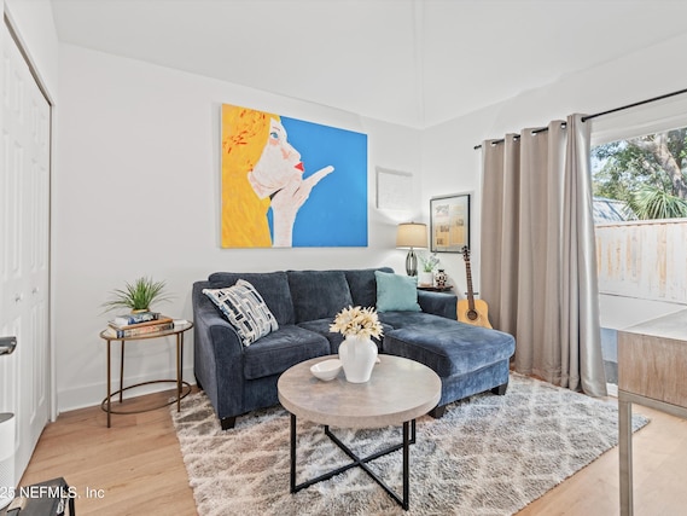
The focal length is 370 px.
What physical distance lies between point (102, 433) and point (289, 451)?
1.21 metres

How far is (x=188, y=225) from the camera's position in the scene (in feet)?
10.2

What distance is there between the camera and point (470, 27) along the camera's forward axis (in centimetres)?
252

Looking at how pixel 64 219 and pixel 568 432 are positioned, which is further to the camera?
pixel 64 219

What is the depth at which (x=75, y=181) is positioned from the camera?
2.69 metres

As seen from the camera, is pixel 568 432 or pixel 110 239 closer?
pixel 568 432

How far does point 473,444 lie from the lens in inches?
80.5

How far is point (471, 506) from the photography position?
1.56m

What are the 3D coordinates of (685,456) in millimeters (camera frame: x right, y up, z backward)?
(1798, -1041, -1890)

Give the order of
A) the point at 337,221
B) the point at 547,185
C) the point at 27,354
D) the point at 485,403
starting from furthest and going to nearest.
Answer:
the point at 337,221 > the point at 547,185 > the point at 485,403 > the point at 27,354

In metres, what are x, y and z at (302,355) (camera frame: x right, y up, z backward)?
(-0.27, -0.66, -2.54)

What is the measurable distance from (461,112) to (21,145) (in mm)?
3644

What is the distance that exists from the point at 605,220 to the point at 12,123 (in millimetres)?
3856

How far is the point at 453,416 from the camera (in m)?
2.38

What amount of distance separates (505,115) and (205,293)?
316 centimetres

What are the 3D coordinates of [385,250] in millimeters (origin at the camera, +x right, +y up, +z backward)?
(490, 84, -4254)

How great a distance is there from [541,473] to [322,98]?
3.35 metres

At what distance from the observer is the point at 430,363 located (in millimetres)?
2415

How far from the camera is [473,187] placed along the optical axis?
3891 mm

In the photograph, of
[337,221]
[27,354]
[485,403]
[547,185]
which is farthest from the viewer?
[337,221]

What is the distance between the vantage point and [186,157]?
309 cm

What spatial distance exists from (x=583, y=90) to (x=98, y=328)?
165 inches
